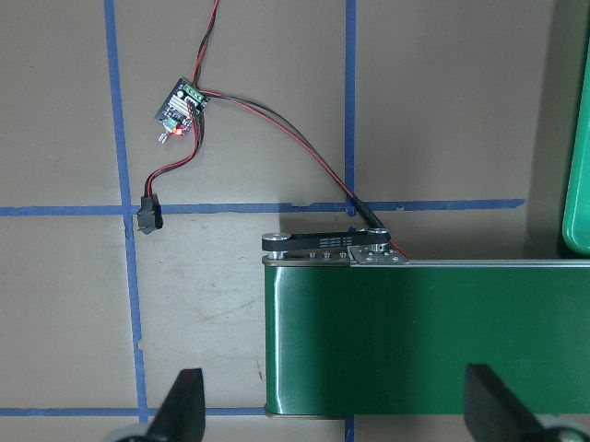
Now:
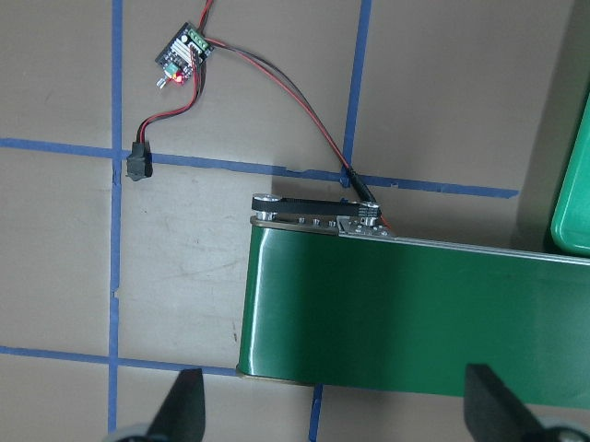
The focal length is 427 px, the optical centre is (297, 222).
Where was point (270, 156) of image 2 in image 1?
[275, 194]
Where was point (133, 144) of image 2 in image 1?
[141, 198]
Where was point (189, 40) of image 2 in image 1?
[185, 94]
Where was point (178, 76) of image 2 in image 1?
[178, 129]
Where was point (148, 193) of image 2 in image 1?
[161, 244]
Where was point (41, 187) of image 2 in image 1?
[57, 249]
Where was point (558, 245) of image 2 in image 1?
[572, 249]
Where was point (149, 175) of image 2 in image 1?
[160, 226]
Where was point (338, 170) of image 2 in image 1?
[343, 200]
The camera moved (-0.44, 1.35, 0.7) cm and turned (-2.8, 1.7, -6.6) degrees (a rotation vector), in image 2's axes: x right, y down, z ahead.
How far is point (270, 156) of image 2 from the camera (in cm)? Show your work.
Match in image 1: (275, 194)
Lens distortion: small
Without the rotation = (275, 194) rotated by (2.8, -1.7, 6.6) degrees = (267, 170)
Parallax in y = 170 - 156 = 14 px
Pixels from centre = 170 - 222 = -52 px
Depth = (focal length × move down - pixels from centre × move ahead) / parallax = (427 × 1.35 - (-52) × 0.7) / 14 = (576.45 - (-36.4)) / 14 = 612.85 / 14 = 43.8 cm
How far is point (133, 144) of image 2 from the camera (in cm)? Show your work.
Match in image 1: (141, 198)
Lens distortion: small
Without the rotation = (141, 198) rotated by (2.8, -1.7, 6.6) degrees = (131, 158)
Parallax in y = 158 - 144 = 14 px
Pixels from centre = 158 - 222 = -64 px
Depth = (focal length × move down - pixels from centre × move ahead) / parallax = (427 × 1.35 - (-64) × 0.7) / 14 = (576.45 - (-44.8)) / 14 = 621.25 / 14 = 44.4 cm
